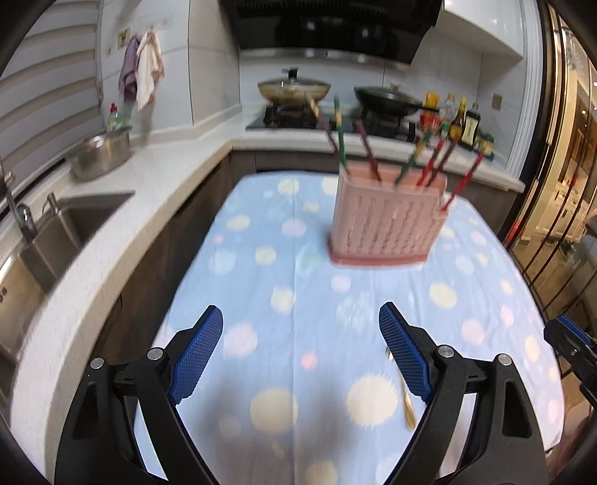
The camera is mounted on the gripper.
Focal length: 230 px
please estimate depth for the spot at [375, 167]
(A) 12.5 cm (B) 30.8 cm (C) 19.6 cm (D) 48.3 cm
(B)
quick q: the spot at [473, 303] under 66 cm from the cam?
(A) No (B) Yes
(B)
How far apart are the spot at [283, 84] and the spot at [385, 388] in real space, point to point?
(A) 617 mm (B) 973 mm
(B)
